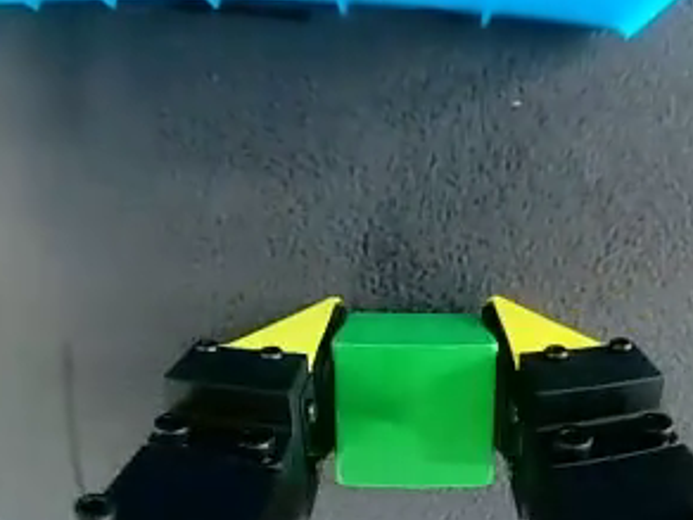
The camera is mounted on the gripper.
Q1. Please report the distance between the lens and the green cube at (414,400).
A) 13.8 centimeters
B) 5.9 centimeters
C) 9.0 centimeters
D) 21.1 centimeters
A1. C

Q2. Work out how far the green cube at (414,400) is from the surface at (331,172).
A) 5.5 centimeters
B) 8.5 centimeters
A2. A

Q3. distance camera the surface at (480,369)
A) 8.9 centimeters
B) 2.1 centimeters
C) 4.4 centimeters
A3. A

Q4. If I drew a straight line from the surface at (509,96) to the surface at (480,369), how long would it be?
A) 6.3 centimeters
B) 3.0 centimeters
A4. A

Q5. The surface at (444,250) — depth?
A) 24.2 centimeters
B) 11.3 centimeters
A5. B

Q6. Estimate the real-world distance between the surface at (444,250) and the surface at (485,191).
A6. 1.6 centimeters

